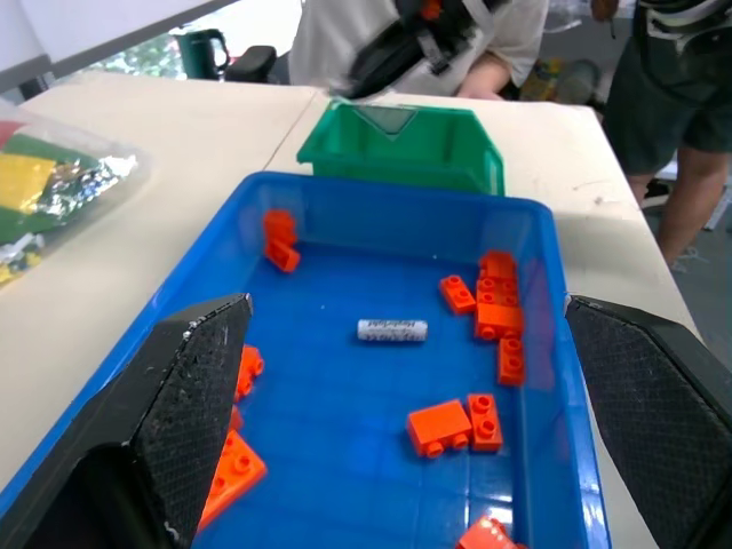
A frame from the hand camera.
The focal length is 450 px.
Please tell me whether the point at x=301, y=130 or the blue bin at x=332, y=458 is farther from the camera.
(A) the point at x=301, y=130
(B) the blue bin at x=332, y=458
A
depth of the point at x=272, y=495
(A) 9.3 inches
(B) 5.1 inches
A
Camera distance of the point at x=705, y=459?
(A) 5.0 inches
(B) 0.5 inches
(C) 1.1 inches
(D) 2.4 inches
D
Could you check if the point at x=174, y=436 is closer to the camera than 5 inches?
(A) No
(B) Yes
B
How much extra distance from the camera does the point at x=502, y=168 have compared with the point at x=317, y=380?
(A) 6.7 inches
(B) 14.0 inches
A
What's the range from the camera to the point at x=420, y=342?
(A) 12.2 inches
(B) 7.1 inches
A
